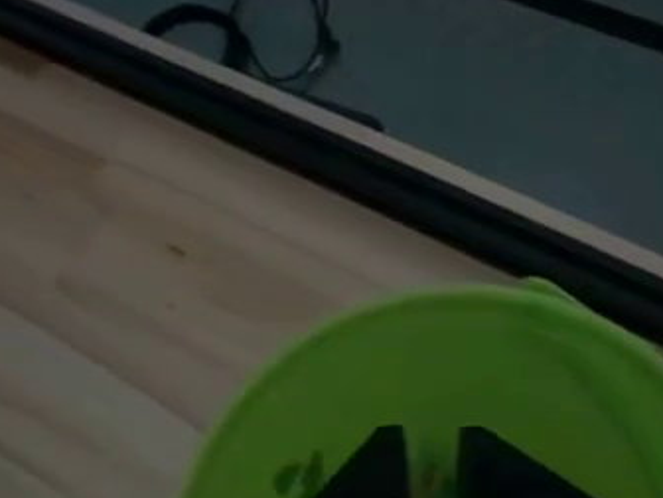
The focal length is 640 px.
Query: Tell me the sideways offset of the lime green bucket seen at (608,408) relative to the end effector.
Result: My estimate is 5.1 cm right.
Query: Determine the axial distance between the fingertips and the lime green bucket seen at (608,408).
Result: Close to 5.7 cm.
